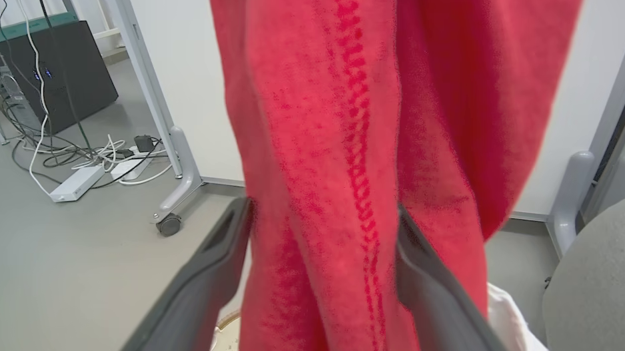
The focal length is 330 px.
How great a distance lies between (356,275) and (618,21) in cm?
65.5

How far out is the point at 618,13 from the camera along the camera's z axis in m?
0.469

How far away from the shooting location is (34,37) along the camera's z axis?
149.2cm

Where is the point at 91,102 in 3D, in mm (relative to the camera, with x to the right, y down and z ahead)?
(-1275, -419, 1892)

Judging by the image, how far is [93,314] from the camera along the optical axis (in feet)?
2.271

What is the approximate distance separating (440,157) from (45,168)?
168.3cm

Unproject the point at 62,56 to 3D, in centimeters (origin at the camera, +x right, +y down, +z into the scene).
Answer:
(-129.1, -61.6, 168.7)

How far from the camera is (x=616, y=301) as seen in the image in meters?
0.293

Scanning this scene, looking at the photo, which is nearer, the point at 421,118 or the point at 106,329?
the point at 421,118

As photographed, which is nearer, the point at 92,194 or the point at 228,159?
the point at 228,159

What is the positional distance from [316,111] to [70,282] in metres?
0.961

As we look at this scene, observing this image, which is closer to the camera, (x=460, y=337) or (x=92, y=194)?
(x=460, y=337)

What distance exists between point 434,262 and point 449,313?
0.049 feet

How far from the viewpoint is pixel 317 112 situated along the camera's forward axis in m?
0.076

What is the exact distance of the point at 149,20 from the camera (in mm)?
749

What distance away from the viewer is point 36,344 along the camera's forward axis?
638mm

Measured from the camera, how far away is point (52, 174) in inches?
50.24
